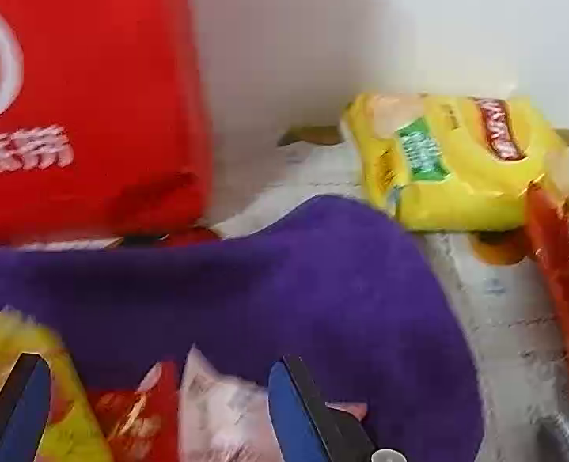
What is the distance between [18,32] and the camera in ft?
0.57

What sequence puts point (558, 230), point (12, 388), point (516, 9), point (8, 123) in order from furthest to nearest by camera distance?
point (516, 9) > point (558, 230) > point (8, 123) > point (12, 388)

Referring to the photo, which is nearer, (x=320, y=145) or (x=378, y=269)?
(x=378, y=269)

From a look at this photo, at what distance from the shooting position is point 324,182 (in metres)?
0.35

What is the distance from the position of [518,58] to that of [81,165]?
34.7cm

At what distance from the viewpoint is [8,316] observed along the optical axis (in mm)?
180

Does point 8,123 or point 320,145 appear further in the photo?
point 320,145

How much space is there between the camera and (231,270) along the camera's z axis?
10.08 inches

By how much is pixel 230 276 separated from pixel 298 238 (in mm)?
42

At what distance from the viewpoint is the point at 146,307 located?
0.25 m

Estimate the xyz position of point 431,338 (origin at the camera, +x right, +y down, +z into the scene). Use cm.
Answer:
(7.0, 4.8, 21.5)

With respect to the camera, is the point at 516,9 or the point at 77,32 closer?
the point at 77,32

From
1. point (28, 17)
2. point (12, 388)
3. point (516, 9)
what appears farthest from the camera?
point (516, 9)

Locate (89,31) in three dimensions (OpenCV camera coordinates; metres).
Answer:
(-0.079, -0.087, 0.183)

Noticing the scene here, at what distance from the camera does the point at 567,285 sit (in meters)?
0.25

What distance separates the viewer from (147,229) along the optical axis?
297 millimetres

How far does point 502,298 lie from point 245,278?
16.3cm

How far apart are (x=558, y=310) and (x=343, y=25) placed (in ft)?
0.76

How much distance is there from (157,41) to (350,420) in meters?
0.17

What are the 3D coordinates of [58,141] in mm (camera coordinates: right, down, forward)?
(-113, -47, 226)

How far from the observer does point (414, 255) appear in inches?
9.70

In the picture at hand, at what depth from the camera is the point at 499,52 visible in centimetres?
35.1

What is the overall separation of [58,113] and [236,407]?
0.524 feet
